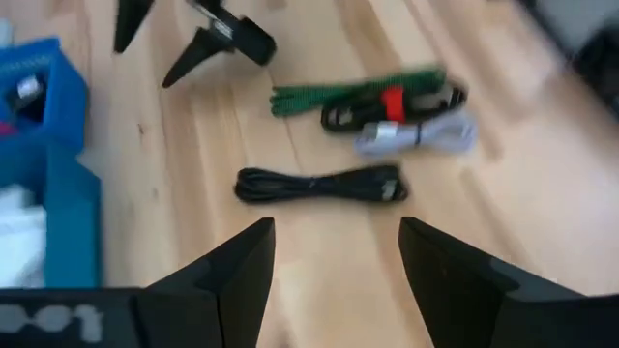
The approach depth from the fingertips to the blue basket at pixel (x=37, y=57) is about 243 mm.
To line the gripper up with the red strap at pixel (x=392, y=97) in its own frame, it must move 28 mm up.
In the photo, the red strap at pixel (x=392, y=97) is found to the right of the gripper.
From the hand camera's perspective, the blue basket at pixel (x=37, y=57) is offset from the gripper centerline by 62 mm up.
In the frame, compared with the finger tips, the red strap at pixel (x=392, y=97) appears higher.
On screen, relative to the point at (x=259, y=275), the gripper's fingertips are higher.
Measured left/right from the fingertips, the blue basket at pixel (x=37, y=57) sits 292 mm to the left.
